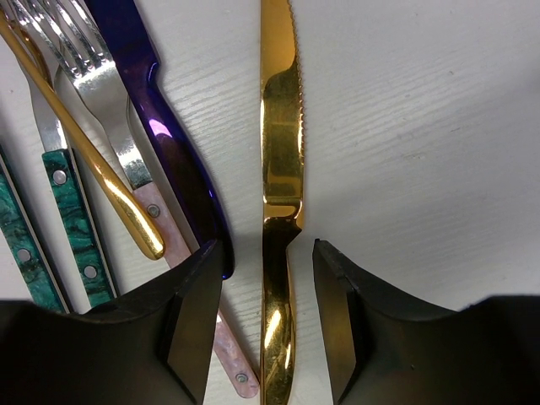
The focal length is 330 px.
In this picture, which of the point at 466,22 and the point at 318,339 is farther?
the point at 318,339

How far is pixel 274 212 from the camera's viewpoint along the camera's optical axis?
15.0 centimetres

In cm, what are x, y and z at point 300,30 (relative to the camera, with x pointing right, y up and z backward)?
(1.4, 7.2, -14.0)

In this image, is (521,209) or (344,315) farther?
(521,209)

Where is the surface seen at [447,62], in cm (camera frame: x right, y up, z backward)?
(7.6, 5.8, -13.8)

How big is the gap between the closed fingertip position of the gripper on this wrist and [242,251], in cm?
1.5

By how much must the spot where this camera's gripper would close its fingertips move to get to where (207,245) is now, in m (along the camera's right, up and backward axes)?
(-0.024, 0.003, 0.014)

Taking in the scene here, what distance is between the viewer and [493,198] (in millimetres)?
145

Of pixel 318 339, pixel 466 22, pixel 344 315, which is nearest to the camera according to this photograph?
pixel 344 315

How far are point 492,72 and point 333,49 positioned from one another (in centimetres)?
6.7

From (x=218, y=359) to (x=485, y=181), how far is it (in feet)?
0.493

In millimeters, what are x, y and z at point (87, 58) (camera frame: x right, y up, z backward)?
(-80, 63, -146)

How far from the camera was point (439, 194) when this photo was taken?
0.481 feet

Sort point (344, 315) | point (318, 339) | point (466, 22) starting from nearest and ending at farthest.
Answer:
point (344, 315) → point (466, 22) → point (318, 339)

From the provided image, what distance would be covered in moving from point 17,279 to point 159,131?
4.29 inches

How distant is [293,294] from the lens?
0.518ft

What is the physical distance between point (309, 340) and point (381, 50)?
0.137 meters

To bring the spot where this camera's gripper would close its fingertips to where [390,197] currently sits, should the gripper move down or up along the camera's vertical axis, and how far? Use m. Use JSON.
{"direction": "up", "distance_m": 0.022}

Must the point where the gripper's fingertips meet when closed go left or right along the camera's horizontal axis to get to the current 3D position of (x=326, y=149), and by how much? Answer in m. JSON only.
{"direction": "right", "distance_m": 0.026}

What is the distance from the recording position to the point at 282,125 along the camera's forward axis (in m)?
0.144

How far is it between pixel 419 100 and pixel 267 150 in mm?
68

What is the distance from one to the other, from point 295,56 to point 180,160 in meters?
0.067

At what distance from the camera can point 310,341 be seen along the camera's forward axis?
0.162 meters

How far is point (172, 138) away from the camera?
0.147 meters

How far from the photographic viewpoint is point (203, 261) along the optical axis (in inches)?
4.51

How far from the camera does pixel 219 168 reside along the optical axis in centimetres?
15.2
